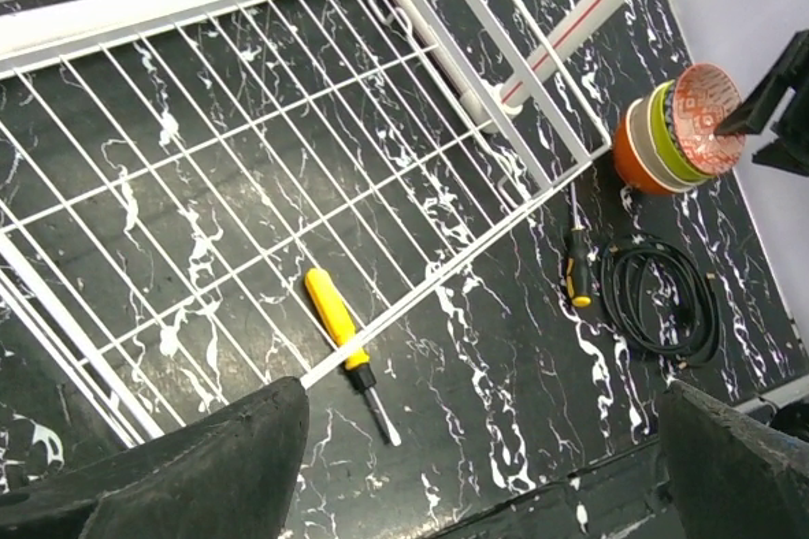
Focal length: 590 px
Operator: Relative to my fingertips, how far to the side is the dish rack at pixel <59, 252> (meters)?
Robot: Left 0.274 m.
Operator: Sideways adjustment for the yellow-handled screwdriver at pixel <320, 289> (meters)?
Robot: Left 0.126 m.
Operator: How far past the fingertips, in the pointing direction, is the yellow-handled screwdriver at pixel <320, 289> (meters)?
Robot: Roughly 0.217 m.
